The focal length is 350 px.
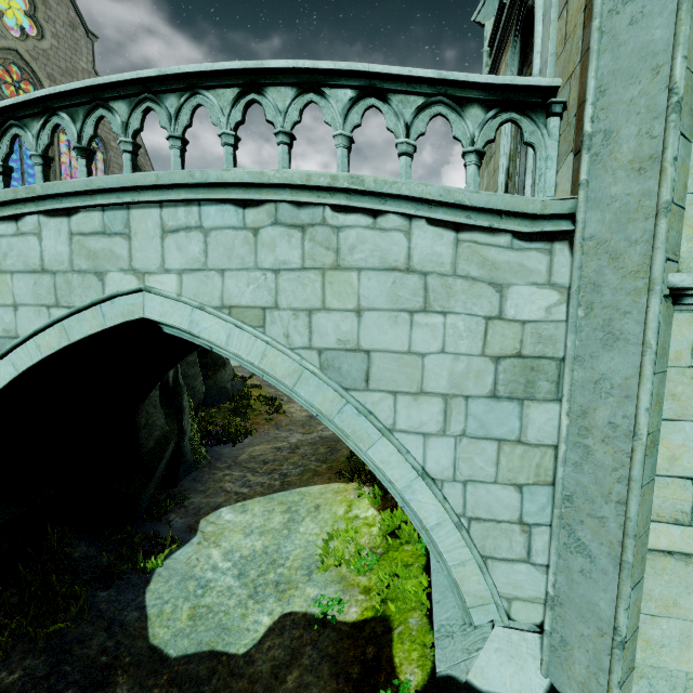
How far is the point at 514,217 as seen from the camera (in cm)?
316

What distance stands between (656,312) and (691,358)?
0.83 metres

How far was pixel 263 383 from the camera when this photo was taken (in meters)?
25.5

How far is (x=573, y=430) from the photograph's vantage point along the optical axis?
9.76 ft

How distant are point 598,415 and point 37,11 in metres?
38.1

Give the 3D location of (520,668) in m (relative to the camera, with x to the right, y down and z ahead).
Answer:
(1.66, 3.09, 3.32)

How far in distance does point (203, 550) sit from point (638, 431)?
8459 millimetres

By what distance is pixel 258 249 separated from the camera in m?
3.79

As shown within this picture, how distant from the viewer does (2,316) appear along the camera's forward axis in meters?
4.61

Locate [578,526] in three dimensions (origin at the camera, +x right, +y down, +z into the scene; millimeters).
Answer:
(1994, 1548, 2975)

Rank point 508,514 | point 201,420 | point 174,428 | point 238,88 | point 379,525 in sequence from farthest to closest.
point 201,420 → point 174,428 → point 379,525 → point 238,88 → point 508,514

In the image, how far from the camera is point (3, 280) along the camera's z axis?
4.54 m

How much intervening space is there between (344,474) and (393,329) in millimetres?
7684

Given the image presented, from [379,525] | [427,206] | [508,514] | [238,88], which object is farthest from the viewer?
[379,525]

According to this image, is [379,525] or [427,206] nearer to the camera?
[427,206]

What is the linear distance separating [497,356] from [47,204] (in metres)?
5.48

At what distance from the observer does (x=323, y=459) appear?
38.7 feet

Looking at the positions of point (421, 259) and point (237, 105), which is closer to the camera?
point (421, 259)

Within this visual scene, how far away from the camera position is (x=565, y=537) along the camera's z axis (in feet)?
10.1

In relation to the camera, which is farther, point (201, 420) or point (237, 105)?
point (201, 420)

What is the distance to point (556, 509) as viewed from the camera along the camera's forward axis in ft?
10.1

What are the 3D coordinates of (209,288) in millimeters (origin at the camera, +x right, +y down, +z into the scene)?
(-1566, -662, 3961)

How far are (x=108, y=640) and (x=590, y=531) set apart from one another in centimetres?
730
